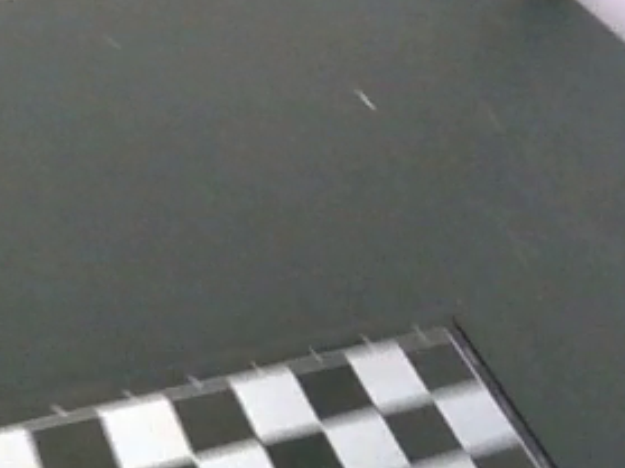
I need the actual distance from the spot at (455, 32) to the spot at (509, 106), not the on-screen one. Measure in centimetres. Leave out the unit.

9.2

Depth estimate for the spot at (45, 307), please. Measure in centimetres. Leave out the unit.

40.8

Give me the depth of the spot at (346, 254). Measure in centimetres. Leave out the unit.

50.3

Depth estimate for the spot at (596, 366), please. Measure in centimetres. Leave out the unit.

50.4

